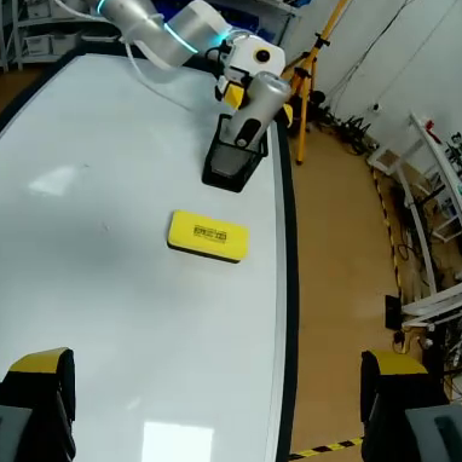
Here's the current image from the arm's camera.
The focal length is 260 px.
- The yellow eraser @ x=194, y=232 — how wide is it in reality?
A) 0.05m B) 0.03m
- A) 0.05m
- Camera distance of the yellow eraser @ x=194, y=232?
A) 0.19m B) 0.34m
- B) 0.34m
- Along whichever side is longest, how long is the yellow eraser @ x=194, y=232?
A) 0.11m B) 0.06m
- A) 0.11m
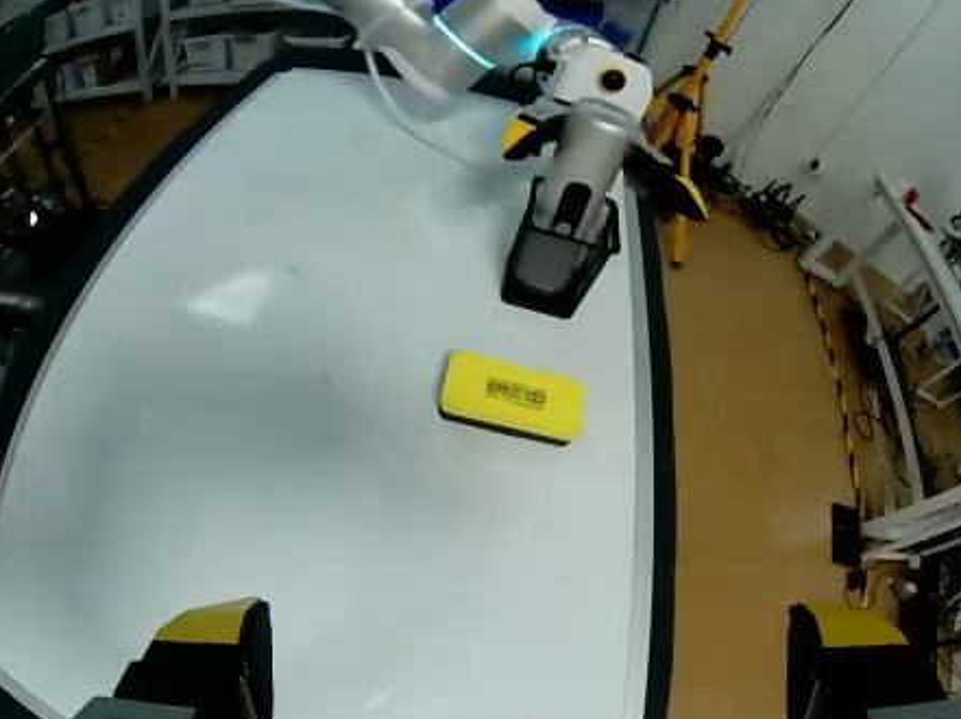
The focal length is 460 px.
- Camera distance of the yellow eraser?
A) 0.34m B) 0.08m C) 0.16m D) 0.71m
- A) 0.34m
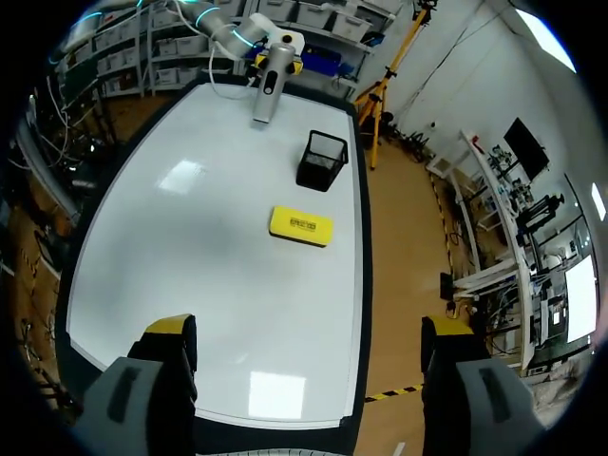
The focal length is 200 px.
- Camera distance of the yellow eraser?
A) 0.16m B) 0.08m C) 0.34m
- C) 0.34m
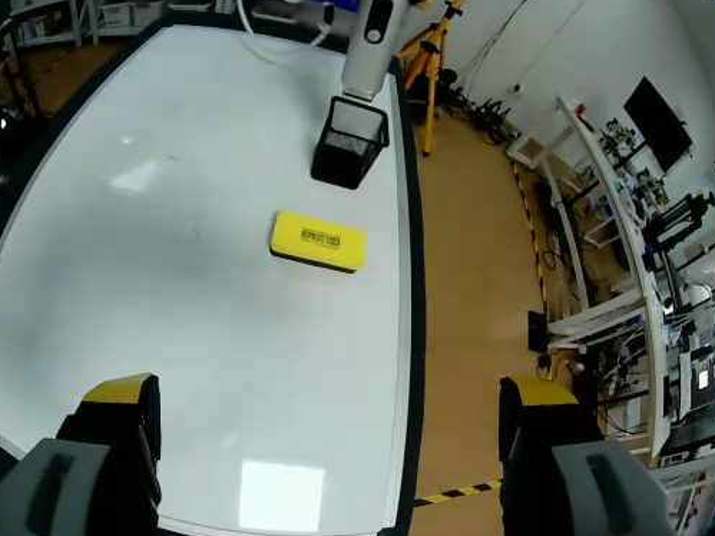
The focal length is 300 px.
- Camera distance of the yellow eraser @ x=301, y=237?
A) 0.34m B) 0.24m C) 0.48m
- A) 0.34m
